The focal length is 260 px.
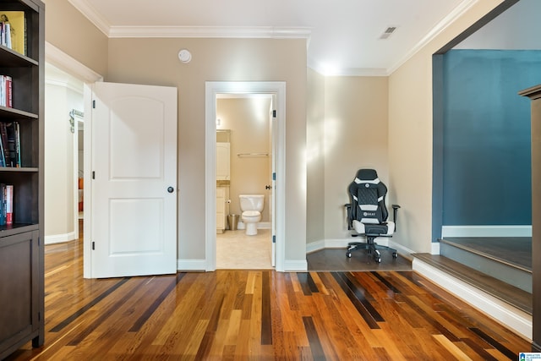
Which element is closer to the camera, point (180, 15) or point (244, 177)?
point (180, 15)

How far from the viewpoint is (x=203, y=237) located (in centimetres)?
298

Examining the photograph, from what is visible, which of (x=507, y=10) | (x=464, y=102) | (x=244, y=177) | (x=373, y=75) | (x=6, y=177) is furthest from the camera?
(x=244, y=177)

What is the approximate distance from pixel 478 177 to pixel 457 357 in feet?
7.76

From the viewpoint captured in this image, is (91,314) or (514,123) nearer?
(91,314)

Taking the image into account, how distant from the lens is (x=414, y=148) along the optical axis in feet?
11.0

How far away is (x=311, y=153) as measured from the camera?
382 centimetres

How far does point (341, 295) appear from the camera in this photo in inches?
92.9

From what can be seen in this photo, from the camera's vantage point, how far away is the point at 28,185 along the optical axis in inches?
63.7

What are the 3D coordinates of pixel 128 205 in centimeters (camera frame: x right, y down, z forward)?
(-153, 26, 278)

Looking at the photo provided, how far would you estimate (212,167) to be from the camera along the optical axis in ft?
9.80

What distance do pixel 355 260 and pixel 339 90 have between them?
2538 millimetres

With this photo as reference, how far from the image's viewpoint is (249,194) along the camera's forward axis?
542cm

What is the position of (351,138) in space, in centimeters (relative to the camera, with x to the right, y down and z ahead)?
(126, -66, 403)

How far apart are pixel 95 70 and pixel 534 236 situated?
3917mm

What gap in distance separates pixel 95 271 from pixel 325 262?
2.62 meters

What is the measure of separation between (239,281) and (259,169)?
3046mm

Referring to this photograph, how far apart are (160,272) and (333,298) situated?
1.86 meters

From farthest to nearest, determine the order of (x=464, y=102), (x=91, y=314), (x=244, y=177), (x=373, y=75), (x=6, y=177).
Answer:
(x=244, y=177) → (x=373, y=75) → (x=464, y=102) → (x=91, y=314) → (x=6, y=177)

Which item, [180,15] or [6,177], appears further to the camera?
[180,15]

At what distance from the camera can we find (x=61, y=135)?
13.9 ft

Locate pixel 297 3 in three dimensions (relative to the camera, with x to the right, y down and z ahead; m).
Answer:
(0.25, -1.69, 2.46)

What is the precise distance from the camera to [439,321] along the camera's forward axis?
6.35 feet
